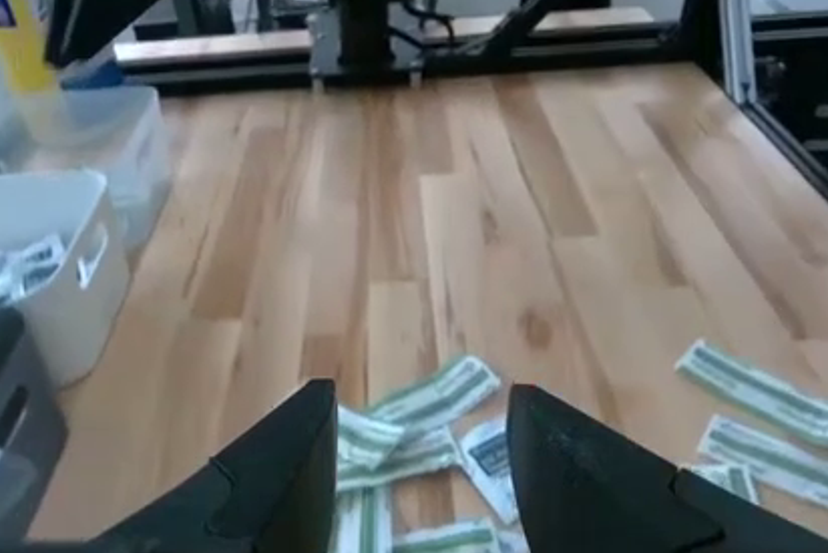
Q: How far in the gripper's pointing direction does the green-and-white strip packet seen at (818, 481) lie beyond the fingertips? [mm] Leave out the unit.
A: 181
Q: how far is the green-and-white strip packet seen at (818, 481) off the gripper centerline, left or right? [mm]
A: 214 to the right
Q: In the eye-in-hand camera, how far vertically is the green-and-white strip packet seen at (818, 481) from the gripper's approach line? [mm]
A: 138 down
